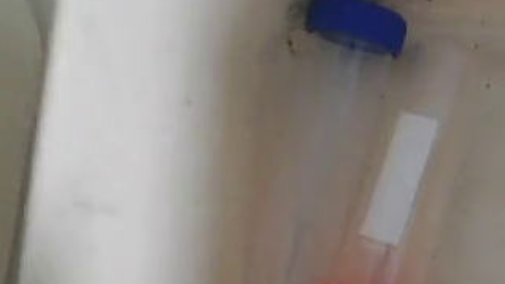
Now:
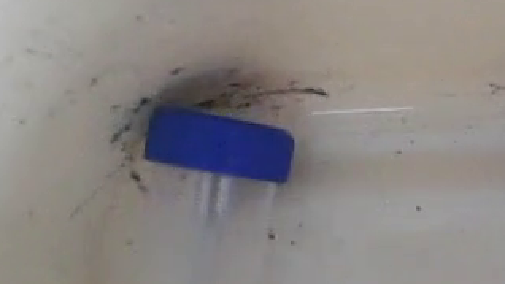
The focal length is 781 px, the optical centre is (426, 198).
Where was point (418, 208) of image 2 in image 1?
[488, 86]
